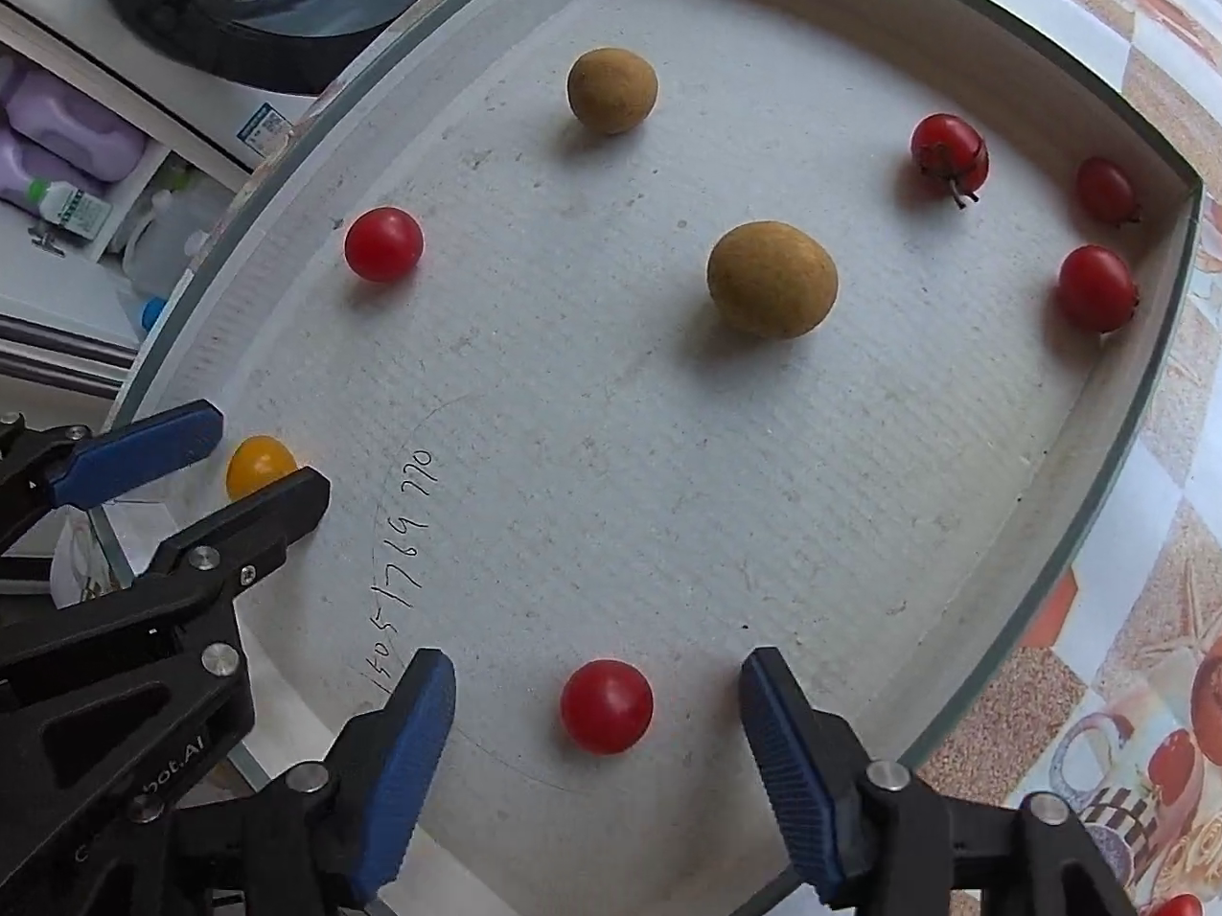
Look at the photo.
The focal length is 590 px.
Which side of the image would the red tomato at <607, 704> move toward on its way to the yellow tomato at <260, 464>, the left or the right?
left
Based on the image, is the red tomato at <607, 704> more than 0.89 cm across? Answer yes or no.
yes
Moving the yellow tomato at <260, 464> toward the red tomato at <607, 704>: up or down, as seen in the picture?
down
